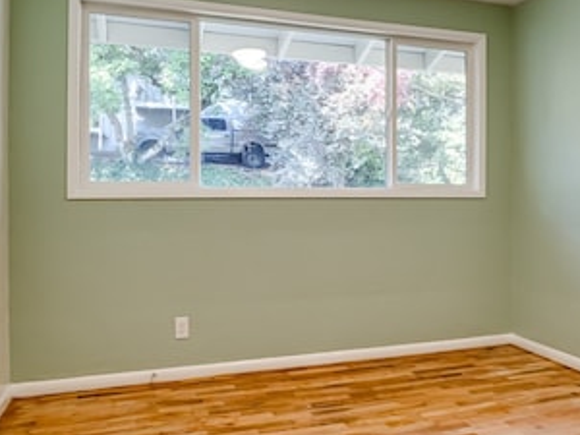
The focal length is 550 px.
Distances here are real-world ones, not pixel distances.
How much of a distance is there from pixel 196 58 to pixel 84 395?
1909mm

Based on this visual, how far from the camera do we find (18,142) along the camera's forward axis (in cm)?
299

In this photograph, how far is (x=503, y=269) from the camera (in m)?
3.71

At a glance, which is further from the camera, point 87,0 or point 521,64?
point 521,64

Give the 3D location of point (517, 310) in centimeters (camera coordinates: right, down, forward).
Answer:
(161, 65, 369)

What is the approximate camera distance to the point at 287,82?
3368 millimetres

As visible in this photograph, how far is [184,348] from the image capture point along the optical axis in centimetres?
321

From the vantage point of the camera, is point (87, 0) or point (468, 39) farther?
point (468, 39)

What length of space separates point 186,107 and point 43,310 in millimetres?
1324

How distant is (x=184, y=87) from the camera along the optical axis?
322 cm

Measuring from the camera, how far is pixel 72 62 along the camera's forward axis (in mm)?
3030

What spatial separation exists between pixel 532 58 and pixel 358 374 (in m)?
2.37

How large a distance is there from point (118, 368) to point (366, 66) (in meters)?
2.33

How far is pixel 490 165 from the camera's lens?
12.1ft

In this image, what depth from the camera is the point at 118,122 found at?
3.14 meters

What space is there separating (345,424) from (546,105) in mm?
2382

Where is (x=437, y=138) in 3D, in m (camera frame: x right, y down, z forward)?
(1.04, -0.55, 3.67)

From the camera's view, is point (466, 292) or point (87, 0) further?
point (466, 292)

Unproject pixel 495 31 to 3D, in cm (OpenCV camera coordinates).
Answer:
(146, -130, 367)

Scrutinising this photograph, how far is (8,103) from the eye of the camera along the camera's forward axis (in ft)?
9.66

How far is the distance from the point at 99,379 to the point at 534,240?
2779 mm
